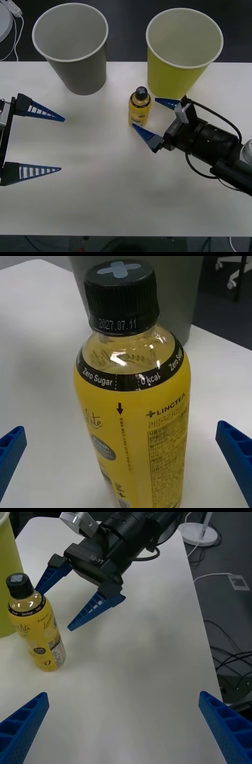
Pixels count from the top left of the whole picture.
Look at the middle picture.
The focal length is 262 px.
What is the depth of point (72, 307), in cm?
53.6
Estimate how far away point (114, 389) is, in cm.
11.5
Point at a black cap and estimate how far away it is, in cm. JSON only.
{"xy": [122, 294], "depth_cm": 9.9}
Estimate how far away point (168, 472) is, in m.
0.160
